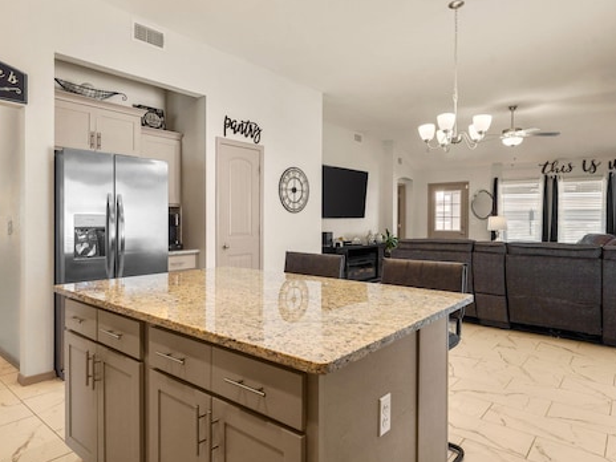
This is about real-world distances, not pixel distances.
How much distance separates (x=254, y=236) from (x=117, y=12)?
2.67 m

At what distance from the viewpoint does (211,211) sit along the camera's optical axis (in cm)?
428

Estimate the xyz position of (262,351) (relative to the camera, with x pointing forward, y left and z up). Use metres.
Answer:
(1.11, 0.13, -0.32)

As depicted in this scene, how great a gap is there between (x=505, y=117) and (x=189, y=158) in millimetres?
5814

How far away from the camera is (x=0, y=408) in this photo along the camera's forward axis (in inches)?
104

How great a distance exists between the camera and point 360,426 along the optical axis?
1.27 meters

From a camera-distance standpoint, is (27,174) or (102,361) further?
(27,174)

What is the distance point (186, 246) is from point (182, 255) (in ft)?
1.03

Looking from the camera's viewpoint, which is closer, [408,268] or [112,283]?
[112,283]

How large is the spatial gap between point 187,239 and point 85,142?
1.46 meters

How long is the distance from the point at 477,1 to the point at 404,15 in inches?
22.9

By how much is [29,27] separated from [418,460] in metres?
3.65

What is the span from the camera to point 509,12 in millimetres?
3611

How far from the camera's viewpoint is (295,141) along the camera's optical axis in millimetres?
5453

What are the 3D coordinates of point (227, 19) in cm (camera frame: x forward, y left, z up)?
(363, 75, 195)

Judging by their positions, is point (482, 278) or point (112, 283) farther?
point (482, 278)

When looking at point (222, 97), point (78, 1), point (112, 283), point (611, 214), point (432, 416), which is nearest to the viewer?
point (432, 416)

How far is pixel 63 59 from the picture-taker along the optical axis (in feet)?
10.2

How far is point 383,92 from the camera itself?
5.90 metres

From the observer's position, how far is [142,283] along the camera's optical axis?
2.15 metres

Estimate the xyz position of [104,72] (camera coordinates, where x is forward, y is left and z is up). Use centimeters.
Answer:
(365, 193, 150)

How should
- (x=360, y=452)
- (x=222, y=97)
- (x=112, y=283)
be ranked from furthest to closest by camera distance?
(x=222, y=97) > (x=112, y=283) > (x=360, y=452)

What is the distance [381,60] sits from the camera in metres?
4.71
